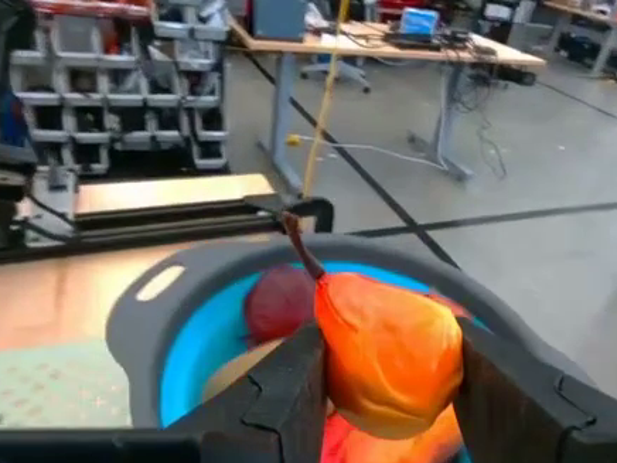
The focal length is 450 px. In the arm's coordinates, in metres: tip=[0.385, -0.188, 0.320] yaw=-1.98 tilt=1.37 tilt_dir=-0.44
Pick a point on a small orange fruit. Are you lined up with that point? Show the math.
Small orange fruit: pixel (387, 354)
Where the gripper would land if lowered vertically: (383, 331)
Gap right in the image ≈ -0.003 m
Gap up in the image ≈ -0.018 m
Image right, in the arm's axes = (cos(yaw), sin(yaw)) = (cos(-1.98), sin(-1.98)) = (-0.398, -0.917)
Image up, in the arm's axes = (-sin(yaw), cos(yaw)) = (0.917, -0.398)
Move = gap right × image right + gap up × image up = -0.003 × (-0.398, -0.917) + (-0.018) × (0.917, -0.398) = (-0.015, 0.010) m
Target = tip + move = (0.385, -0.188) + (-0.015, 0.010) = (0.370, -0.178) m
Distance to move = √((-0.015)² + 0.010²) = 0.018 m
Lined up (within 0.02 m)? 0.018 < 0.02, so yes
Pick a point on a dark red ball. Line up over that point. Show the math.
Dark red ball: pixel (278, 302)
Where the gripper would land if lowered vertically: (383, 331)
Gap right in the image ≈ -0.032 m
Gap up in the image ≈ 0.107 m
Image right, in the arm's axes = (cos(yaw), sin(yaw)) = (cos(-1.98), sin(-1.98)) = (-0.398, -0.917)
Image up, in the arm's axes = (-sin(yaw), cos(yaw)) = (0.917, -0.398)
Move = gap right × image right + gap up × image up = -0.032 × (-0.398, -0.917) + 0.107 × (0.917, -0.398) = (0.111, -0.013) m
Target = tip + move = (0.385, -0.188) + (0.111, -0.013) = (0.496, -0.201) m
Distance to move = √(0.111² + (-0.013)²) = 0.112 m
Lined up to begin with (within 0.02 m)? 0.112 ≥ 0.02, so no
